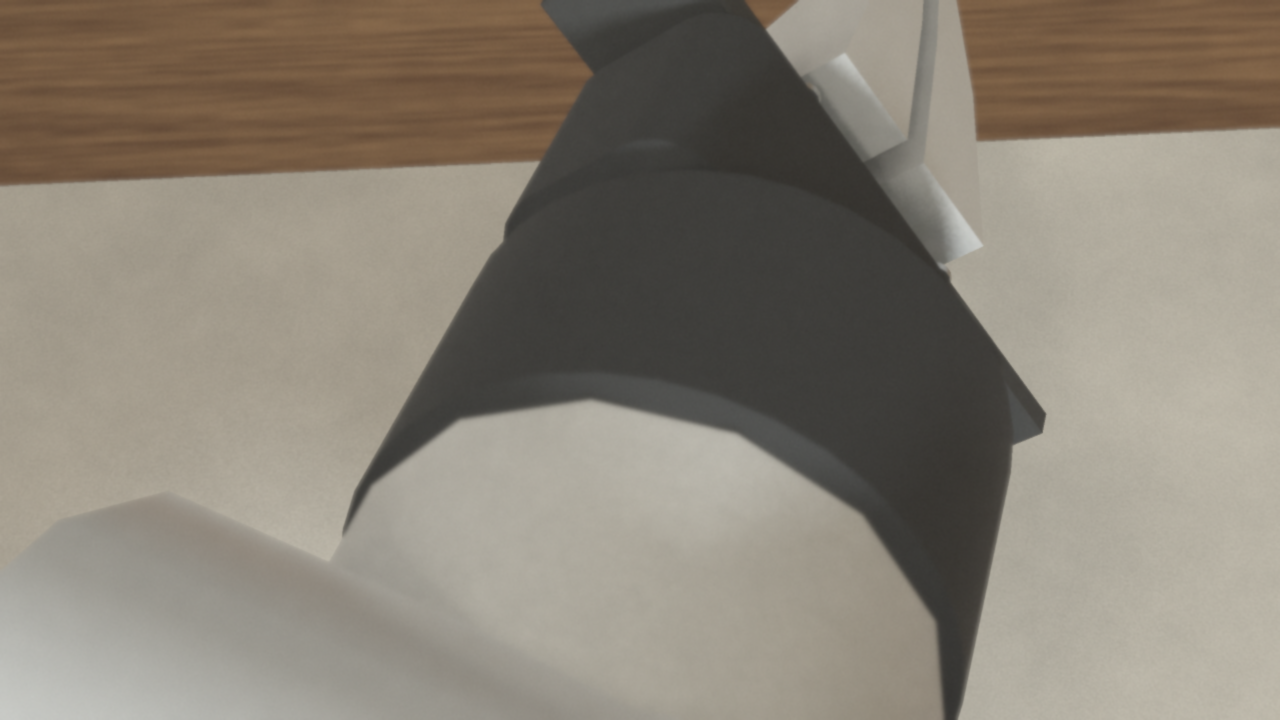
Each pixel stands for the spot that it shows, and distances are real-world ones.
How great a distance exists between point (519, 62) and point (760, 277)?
1.42m

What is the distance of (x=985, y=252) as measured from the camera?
1.735 ft

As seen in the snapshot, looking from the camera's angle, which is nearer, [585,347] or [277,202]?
[585,347]

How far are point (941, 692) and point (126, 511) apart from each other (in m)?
0.10

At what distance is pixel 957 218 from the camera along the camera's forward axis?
327mm

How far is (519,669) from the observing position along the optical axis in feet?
0.66

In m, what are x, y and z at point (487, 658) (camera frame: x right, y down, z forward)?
(-0.014, 0.027, 0.201)

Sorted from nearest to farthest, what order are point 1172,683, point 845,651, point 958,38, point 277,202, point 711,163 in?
point 845,651, point 711,163, point 958,38, point 1172,683, point 277,202

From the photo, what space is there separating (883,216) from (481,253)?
0.744ft

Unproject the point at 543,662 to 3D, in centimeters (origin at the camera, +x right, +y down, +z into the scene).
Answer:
(-0.9, 2.8, 20.6)

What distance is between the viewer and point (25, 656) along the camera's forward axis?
0.598 feet

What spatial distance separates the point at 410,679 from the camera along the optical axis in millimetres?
189

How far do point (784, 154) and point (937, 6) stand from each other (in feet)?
0.29

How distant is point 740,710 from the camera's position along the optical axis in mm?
209

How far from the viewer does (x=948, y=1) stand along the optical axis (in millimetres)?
380

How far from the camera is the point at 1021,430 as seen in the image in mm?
339

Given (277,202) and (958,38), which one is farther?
(277,202)

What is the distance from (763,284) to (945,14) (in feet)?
0.45

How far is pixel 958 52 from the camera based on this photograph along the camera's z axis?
368mm

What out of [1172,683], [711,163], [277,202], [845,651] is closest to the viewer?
[845,651]

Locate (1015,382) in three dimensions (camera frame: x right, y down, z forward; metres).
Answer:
(0.057, 0.003, 0.338)

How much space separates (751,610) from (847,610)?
13mm
